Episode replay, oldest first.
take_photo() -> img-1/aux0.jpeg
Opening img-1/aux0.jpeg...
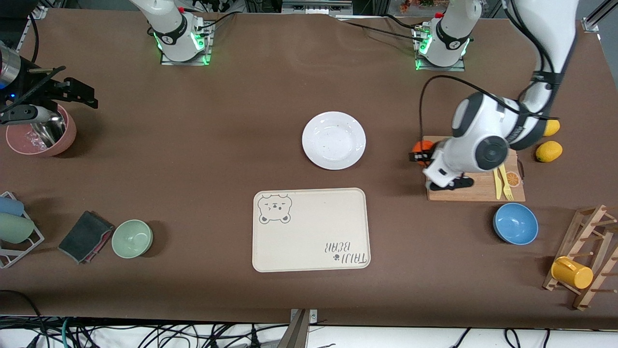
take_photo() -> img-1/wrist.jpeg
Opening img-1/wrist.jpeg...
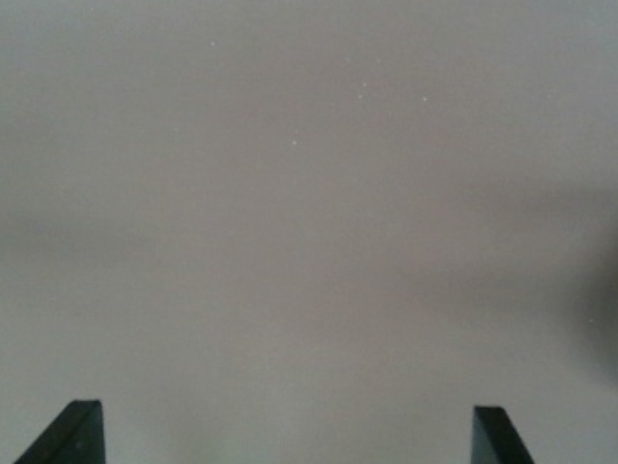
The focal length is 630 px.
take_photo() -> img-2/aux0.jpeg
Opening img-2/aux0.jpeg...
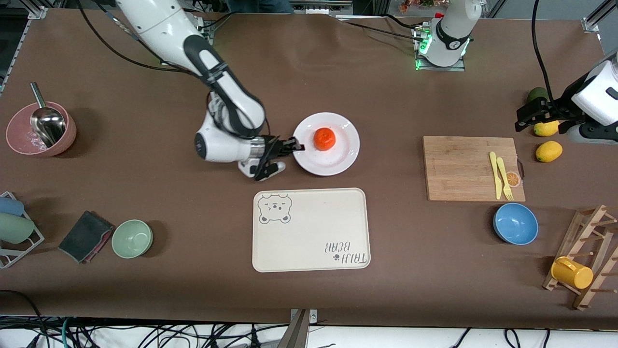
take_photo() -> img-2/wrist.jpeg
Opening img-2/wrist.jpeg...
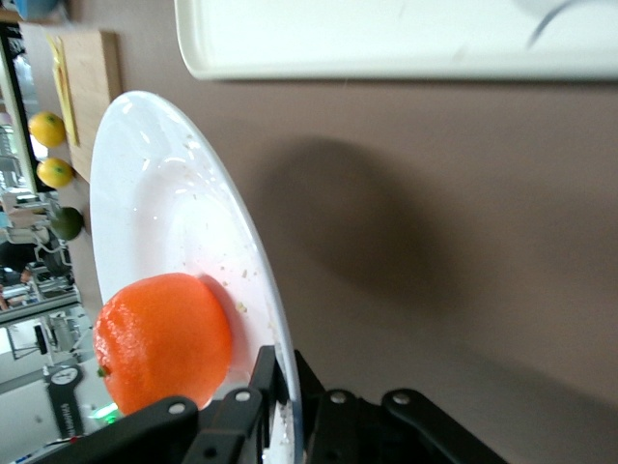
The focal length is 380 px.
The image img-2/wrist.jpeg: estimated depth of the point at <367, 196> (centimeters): 18.9
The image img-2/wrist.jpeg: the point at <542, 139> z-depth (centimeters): 12.6
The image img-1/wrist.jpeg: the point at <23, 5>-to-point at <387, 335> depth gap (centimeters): 7.8
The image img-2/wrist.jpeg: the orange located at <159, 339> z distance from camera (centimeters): 17.5
